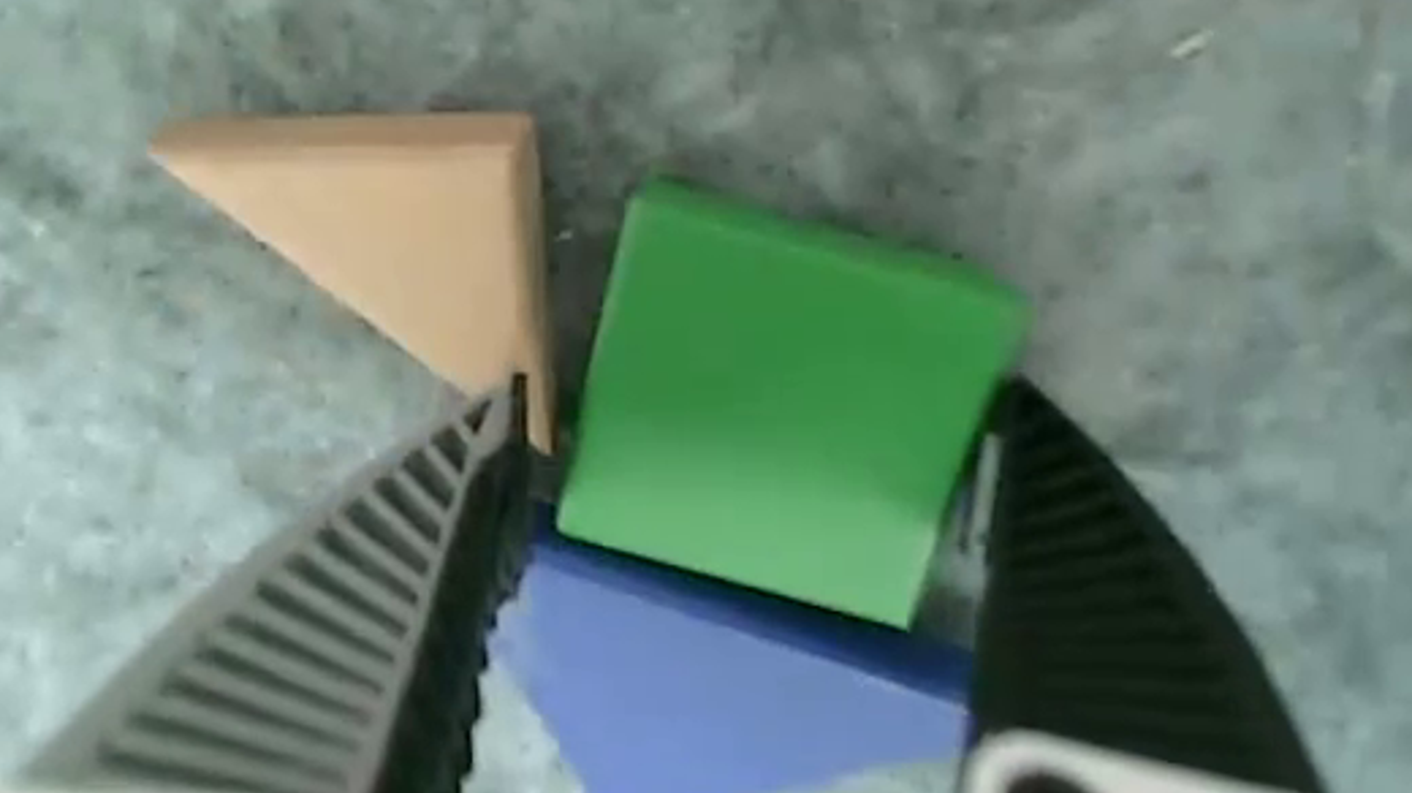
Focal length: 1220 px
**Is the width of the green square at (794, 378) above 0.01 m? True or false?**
True

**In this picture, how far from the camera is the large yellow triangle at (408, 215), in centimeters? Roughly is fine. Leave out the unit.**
11

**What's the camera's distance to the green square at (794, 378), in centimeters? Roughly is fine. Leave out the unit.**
11

